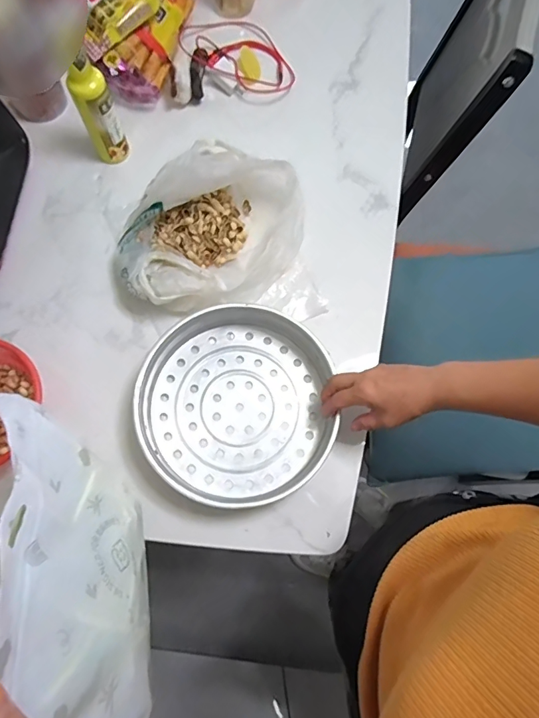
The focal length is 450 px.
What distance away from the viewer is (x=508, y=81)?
0.652 metres

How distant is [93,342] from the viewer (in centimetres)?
65.7

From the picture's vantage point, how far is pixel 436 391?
0.478 meters

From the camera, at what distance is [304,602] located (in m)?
1.420

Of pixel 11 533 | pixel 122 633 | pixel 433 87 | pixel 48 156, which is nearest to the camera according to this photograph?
pixel 11 533

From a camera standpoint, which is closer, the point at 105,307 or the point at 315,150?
the point at 105,307

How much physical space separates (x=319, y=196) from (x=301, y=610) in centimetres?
125.1

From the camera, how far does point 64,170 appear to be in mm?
739

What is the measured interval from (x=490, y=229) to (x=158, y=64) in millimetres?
1645

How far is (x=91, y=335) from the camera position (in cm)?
66.0

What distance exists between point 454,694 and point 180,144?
2.602 feet

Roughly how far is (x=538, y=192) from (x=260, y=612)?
1.830 m

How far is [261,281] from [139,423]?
27.0 cm

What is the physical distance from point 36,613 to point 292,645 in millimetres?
1309

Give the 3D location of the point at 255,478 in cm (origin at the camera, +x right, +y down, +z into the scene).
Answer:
(-1.9, 16.2, 60.3)

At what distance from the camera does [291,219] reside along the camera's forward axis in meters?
0.676

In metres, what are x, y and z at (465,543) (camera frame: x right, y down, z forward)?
(0.170, 0.160, 0.387)

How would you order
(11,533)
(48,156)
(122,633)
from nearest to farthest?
(11,533), (122,633), (48,156)

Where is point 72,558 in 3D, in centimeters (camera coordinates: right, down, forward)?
(-14.9, 15.1, 33.8)

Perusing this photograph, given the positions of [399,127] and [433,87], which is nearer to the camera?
[399,127]

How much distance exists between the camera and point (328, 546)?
585 mm

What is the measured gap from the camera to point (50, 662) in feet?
0.919

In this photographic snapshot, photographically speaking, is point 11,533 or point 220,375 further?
point 220,375
